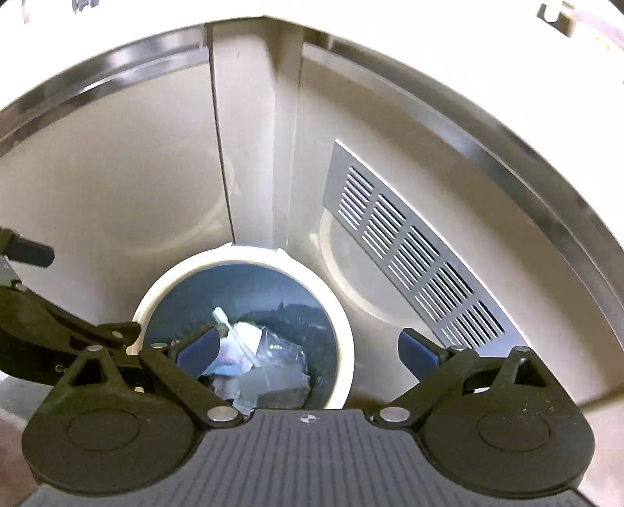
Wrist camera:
What's the distance to the point at column 62, row 255 from the camera position? A rough figure will do. Use a full sentence.
From where the picture was taken, the point at column 62, row 255 is about 0.25 m away.
So how far is the point at column 503, row 105 from the point at column 463, row 90? A rough figure will do. Use a full sentence.
The segment joining the point at column 503, row 105 and the point at column 463, row 90 has a length of 0.02 m.
Which one is farther, camera-wise: the point at column 503, row 105 or the point at column 243, row 494? Use a full sentence.
For the point at column 503, row 105 versus the point at column 243, row 494, the deeper object is the point at column 503, row 105.
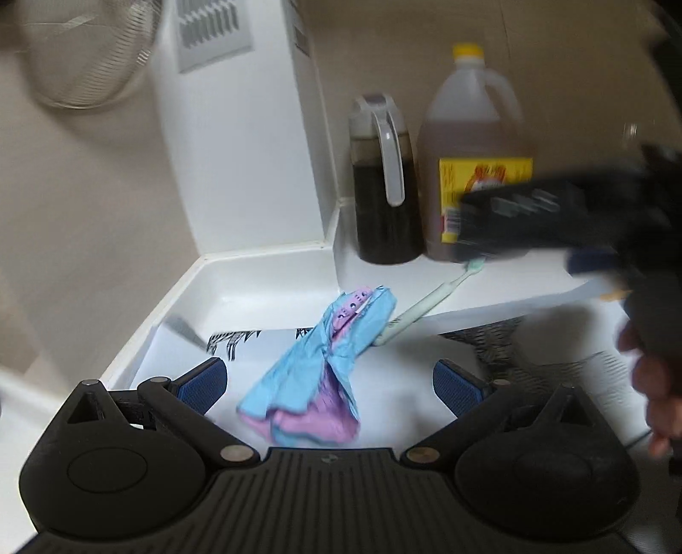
What's the distance to the point at column 257, row 182 from the camera position? A rough figure will do. Use a full sentence.
From where the picture was taken, the point at column 257, row 182 is about 0.31 m away.
So how far is the point at column 494, row 429 from the point at column 135, row 152? A rough figure will do. Use a full sentence.
The segment joining the point at column 494, row 429 and the point at column 135, row 152 has a length of 0.34 m.
Which one is farther, camera-wise: the point at column 135, row 152 or the point at column 357, row 465? Use a full sentence.
For the point at column 135, row 152 versus the point at column 357, row 465, the deeper object is the point at column 135, row 152.
